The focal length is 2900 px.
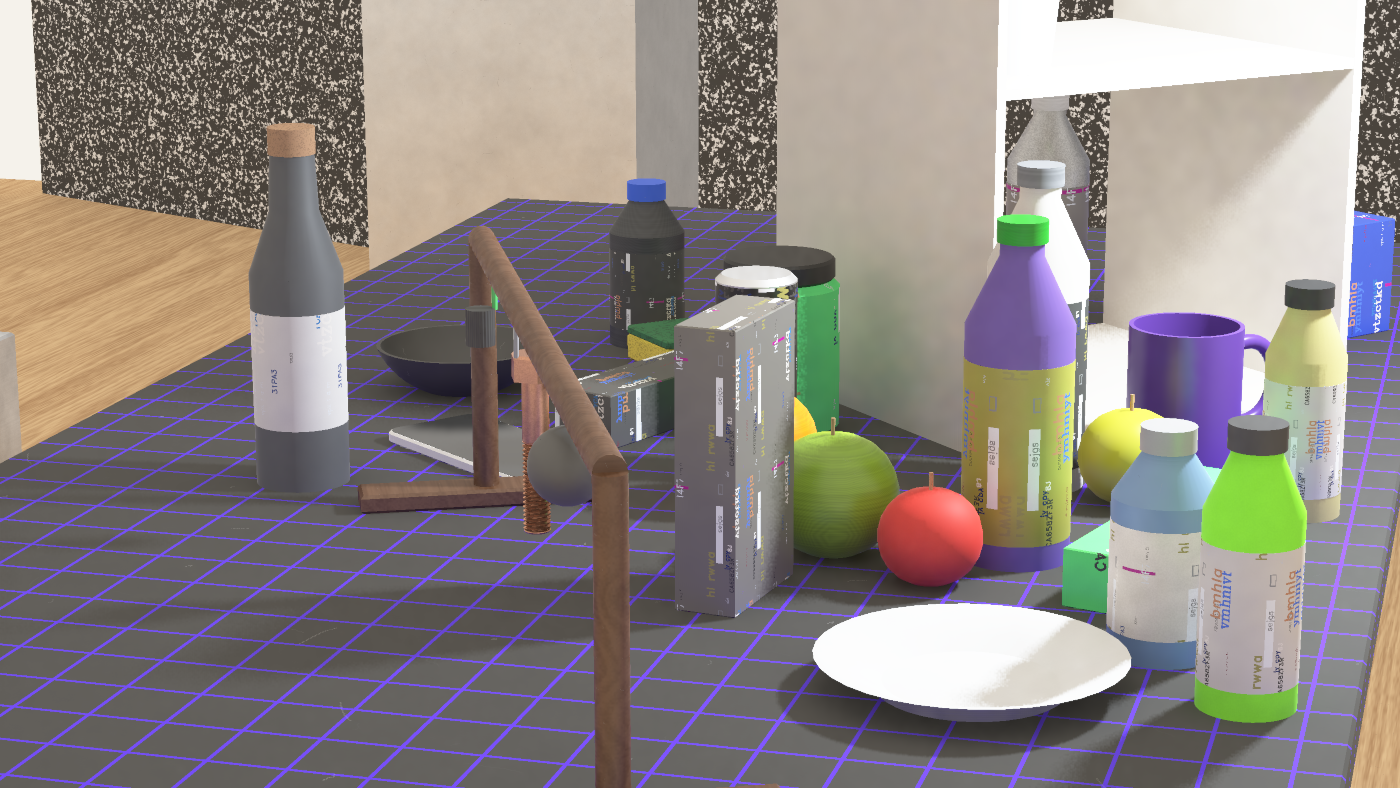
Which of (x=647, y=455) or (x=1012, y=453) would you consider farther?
(x=647, y=455)

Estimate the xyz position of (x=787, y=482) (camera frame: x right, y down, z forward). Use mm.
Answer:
(50, 51, 1663)

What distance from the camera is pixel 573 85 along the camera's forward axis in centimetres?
371.6

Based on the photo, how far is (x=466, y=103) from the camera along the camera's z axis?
376.1 centimetres

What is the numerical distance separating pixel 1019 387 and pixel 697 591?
0.727 ft

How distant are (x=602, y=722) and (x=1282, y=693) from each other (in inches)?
14.49

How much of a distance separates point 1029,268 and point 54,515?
0.62 meters

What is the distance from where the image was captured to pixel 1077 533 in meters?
1.76

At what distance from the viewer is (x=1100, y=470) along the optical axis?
1.80 meters

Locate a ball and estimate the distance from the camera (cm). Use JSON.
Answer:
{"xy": [558, 469], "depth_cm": 139.8}

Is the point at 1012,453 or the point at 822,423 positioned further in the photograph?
the point at 822,423

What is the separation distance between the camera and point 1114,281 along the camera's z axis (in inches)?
89.33

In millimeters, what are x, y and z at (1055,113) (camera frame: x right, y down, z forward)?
(283, -223, 2309)

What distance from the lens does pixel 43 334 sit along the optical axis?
5.52 m

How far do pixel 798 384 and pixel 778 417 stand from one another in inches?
12.40

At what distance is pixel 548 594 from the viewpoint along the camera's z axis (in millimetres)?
1652

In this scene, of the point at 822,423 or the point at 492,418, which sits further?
the point at 822,423

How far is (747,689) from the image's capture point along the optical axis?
1.50 m

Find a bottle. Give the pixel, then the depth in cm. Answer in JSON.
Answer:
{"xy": [298, 329], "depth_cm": 182.7}
